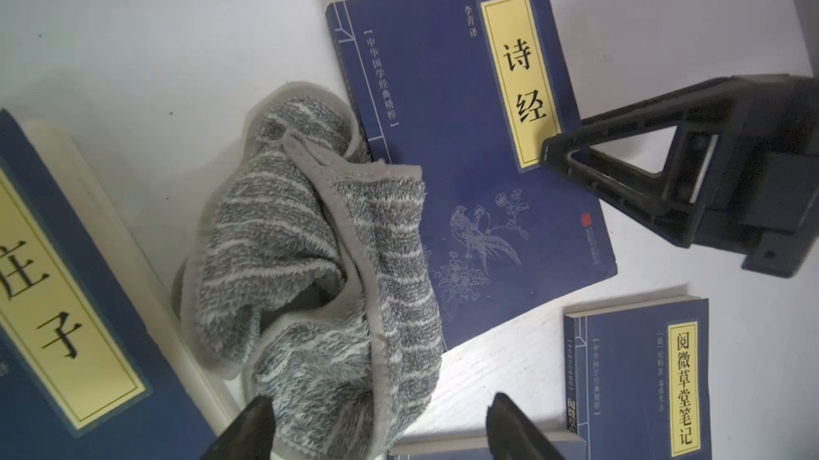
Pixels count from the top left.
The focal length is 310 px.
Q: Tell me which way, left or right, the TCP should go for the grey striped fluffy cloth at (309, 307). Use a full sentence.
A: The side of the gripper that the grey striped fluffy cloth at (309, 307) is on is the left.
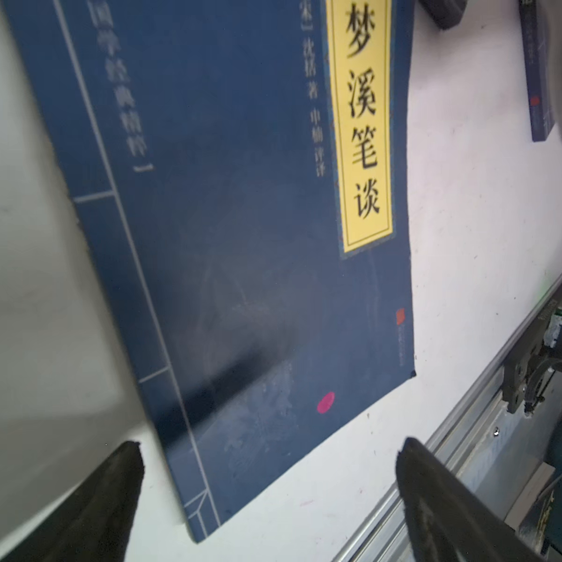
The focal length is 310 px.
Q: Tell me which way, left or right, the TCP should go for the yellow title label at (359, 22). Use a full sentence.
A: The side of the gripper that the yellow title label at (359, 22) is on is the right.
